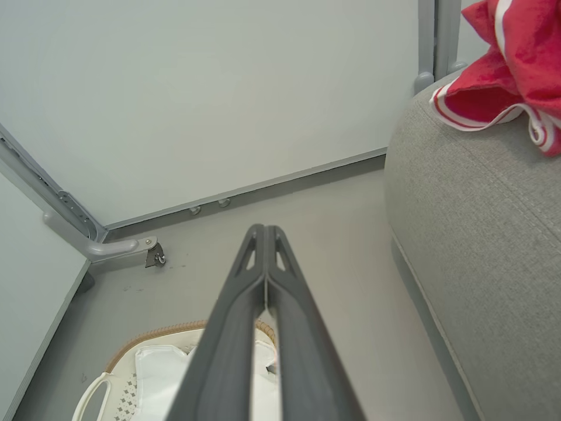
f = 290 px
(1) is the spot at x=343, y=23 nearer to camera compared to the spot at x=344, y=126
Yes or no?
Solution: yes
(2) Farther one, the spot at x=66, y=325 or the spot at x=547, y=249?
Solution: spot at x=66, y=325
(3) distance from camera to the spot at x=280, y=102 in cm? Just the number.
Solution: 64.2
(4) What is the distance between the camera and the spot at x=296, y=82 in cm? Just the number.
Solution: 61.6
(5) How far off is the spot at x=362, y=387 from whoever took this picture in cm? Just the number.
Solution: 44.9
(6) Could you tell me how far apart the spot at x=344, y=126 and the spot at x=296, y=82 really are in cm? Just the number.
Solution: 15.9
(7) Tell me the distance between the spot at x=343, y=23 and the spot at x=547, y=249. (in cm) Just the number.
Solution: 52.3
(8) In the actual world, the spot at x=66, y=325 is how far from the spot at x=362, y=387 in cm? Just the number.
Solution: 74.5
